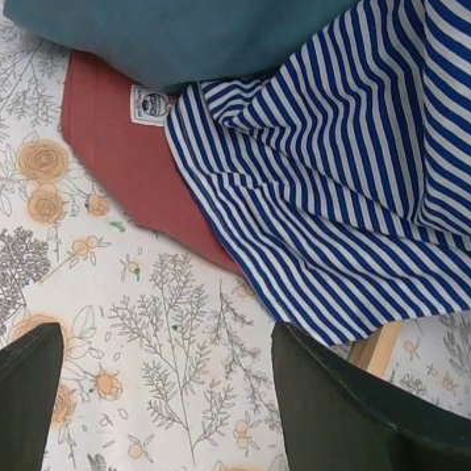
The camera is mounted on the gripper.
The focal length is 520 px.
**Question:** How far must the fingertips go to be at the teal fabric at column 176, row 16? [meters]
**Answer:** 0.285 meters

